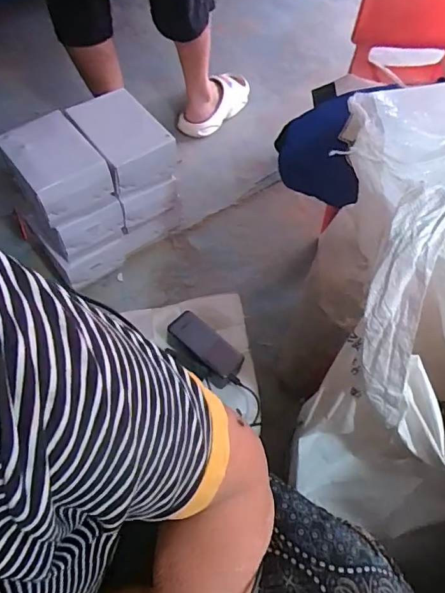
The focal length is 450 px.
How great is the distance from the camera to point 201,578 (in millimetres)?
302

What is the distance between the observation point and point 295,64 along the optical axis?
1.45 meters

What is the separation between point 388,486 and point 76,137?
0.77m

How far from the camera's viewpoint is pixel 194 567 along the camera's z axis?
0.30m

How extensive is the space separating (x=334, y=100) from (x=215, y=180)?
15.69 inches

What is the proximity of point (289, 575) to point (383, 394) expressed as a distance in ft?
0.73

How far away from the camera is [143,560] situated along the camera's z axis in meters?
0.52

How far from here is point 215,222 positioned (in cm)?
113.9

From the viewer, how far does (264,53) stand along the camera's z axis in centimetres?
154.1

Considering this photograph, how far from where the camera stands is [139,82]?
1.41 meters

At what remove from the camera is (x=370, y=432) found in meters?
0.63

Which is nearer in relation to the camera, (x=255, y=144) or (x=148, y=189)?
(x=148, y=189)

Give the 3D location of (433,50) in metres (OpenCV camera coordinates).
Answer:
(0.464, -0.542, 0.975)

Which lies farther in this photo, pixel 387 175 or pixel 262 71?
pixel 262 71

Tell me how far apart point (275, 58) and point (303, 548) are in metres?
1.54

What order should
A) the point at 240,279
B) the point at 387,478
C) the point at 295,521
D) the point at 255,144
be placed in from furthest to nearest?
1. the point at 255,144
2. the point at 240,279
3. the point at 387,478
4. the point at 295,521

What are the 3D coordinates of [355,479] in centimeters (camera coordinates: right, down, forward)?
(19.9, 27.4, 67.0)

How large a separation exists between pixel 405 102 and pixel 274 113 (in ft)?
2.89

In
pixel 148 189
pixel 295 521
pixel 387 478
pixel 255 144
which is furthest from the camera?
pixel 255 144

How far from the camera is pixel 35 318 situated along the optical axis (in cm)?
19.6

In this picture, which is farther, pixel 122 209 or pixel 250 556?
pixel 122 209

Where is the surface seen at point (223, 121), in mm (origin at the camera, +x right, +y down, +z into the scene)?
(3, -498, 1286)

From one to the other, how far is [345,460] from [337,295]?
0.878ft
